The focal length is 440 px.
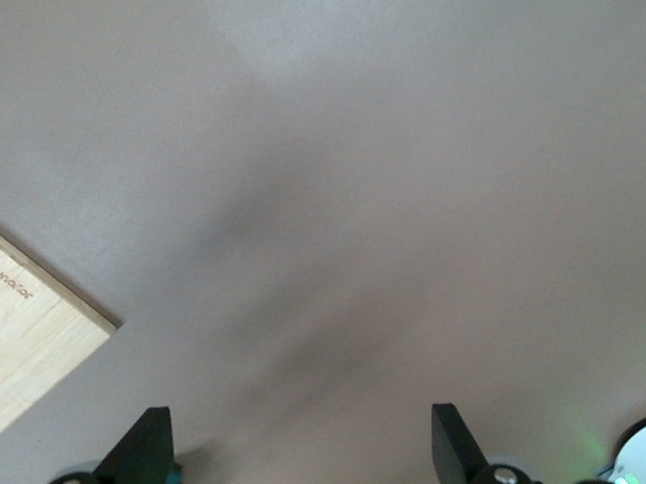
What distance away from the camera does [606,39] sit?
389mm

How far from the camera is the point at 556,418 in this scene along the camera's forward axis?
56.7 centimetres

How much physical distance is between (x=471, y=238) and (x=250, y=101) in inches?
10.29

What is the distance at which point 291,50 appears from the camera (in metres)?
0.387

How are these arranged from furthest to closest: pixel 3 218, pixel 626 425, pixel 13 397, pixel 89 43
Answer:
pixel 626 425 → pixel 13 397 → pixel 3 218 → pixel 89 43

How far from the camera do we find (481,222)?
45.5cm

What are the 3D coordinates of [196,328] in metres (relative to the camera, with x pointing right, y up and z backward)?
(-0.141, -0.096, -0.494)

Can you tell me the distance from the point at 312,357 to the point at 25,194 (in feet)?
1.114

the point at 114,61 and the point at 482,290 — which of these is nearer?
the point at 114,61

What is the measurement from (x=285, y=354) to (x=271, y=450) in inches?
6.11

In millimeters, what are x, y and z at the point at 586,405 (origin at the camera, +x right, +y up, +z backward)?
(342, -213, -559)

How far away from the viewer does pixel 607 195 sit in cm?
44.7

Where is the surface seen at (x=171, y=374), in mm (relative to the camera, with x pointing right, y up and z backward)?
(-177, -156, -517)

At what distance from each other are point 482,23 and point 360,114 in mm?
130

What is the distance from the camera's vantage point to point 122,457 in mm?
116

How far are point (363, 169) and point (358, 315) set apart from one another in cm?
16.6

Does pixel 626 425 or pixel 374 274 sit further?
pixel 626 425

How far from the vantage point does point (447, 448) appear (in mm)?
124

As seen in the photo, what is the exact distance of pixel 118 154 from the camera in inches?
16.41

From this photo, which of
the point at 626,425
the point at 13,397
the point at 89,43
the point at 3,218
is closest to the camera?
the point at 89,43

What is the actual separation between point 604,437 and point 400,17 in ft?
1.950

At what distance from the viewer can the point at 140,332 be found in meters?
0.493

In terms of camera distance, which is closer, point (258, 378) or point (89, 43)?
point (89, 43)
